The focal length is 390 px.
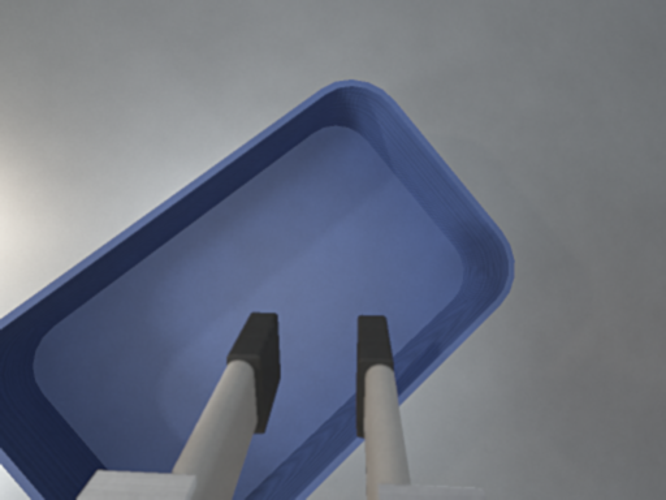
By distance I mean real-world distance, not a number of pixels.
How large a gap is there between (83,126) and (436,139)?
0.611 feet

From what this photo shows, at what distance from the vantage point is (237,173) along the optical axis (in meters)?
0.180

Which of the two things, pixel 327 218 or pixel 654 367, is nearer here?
pixel 327 218

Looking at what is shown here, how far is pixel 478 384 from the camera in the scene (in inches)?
8.45

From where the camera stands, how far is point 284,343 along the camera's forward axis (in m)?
0.197

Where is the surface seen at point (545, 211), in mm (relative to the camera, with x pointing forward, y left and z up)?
(235, -127, 23)

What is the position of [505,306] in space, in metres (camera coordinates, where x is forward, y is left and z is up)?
(0.223, -0.097, -0.032)

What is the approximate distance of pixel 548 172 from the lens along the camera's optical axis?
239mm

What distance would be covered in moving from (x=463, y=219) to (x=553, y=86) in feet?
0.416

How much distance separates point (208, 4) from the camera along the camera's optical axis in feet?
0.704

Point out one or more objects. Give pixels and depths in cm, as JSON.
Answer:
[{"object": "tray", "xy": [230, 253], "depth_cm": 19.7}]

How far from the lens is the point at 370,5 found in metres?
0.232

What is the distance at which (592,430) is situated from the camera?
223mm

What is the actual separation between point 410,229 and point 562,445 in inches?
5.77

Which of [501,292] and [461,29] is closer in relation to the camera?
[501,292]

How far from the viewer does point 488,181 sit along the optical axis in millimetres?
231

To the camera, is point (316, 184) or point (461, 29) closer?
point (316, 184)

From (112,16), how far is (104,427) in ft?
0.668
